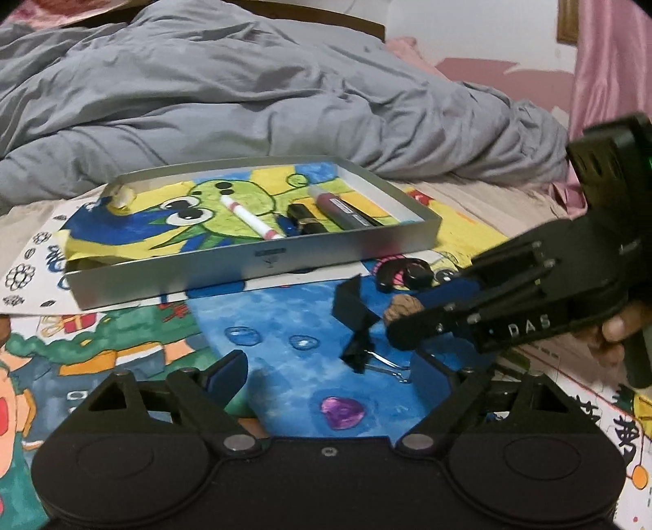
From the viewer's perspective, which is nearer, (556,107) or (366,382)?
(366,382)

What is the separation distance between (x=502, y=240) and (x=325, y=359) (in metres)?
0.294

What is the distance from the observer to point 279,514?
0.131ft

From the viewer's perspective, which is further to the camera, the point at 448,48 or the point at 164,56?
the point at 448,48

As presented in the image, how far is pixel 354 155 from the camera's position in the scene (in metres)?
0.467

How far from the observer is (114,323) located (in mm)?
180

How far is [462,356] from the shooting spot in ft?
0.624

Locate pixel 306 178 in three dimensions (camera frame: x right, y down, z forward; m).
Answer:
(-0.037, -0.154, 0.439)

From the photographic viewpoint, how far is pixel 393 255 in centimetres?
29.2

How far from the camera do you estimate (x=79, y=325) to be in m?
0.169

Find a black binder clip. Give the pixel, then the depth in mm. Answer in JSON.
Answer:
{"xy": [359, 351], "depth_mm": 184}

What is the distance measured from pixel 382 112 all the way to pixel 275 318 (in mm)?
477

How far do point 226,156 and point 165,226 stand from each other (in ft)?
0.547

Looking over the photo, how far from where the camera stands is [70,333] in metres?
0.160

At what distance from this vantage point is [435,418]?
6.8 centimetres

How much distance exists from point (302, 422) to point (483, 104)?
0.678 metres

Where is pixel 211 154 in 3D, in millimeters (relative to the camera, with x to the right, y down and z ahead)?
(-173, -183, 392)
